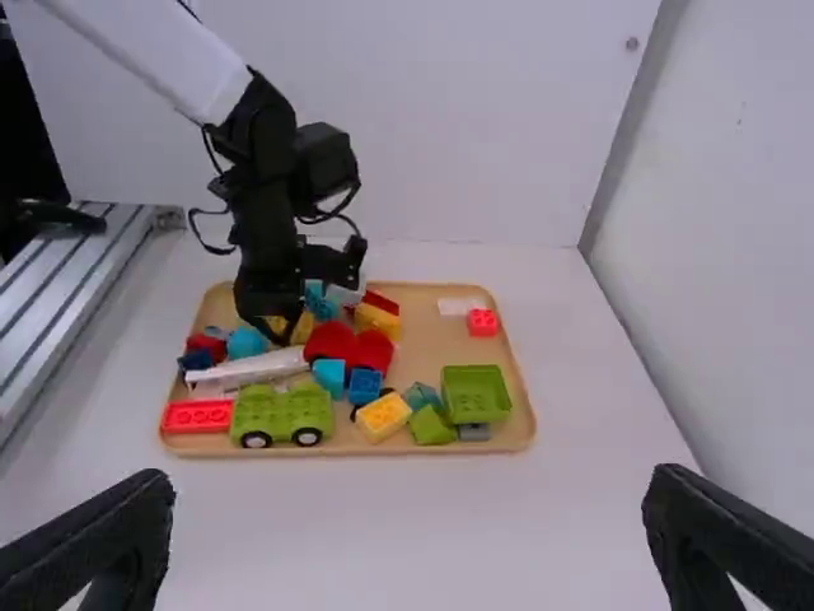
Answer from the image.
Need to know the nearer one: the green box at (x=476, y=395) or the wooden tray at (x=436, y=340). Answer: The green box
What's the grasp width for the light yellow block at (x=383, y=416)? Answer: 2.0 inches
